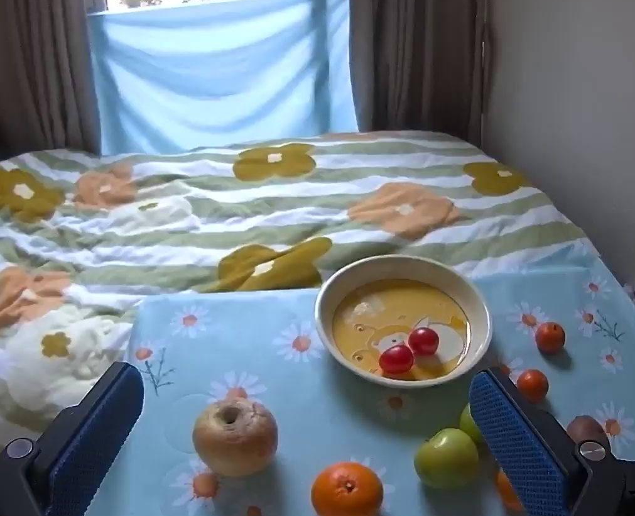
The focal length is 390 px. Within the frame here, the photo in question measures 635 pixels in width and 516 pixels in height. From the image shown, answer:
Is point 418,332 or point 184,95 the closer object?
point 418,332

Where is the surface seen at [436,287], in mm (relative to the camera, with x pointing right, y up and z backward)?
(155, -38, -490)

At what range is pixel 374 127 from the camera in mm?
1593

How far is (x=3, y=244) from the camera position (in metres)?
0.756

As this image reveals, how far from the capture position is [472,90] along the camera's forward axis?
142.3cm

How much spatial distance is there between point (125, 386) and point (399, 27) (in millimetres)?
1578

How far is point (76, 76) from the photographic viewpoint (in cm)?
120.5

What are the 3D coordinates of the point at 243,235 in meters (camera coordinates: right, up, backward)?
(-0.177, 0.054, -0.912)

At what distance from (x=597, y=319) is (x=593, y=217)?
0.656 m

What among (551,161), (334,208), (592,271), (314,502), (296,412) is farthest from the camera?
(551,161)

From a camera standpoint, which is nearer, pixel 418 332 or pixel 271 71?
pixel 418 332

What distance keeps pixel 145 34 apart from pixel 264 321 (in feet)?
4.647

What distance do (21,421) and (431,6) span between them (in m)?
1.771

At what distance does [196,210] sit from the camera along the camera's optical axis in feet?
3.221

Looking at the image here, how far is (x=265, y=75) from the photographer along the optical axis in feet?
4.863

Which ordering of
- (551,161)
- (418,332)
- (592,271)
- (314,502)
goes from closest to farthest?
(314,502) → (418,332) → (592,271) → (551,161)

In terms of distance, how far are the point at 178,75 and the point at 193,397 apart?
1.439 m

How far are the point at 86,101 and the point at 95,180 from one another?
53.1cm

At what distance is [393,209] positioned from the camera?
102.1cm

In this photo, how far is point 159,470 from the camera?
0.973 feet

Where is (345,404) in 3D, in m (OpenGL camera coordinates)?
(0.029, -0.149, -0.374)

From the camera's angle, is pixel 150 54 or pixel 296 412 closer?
pixel 296 412

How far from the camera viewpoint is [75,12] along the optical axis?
3.382 feet
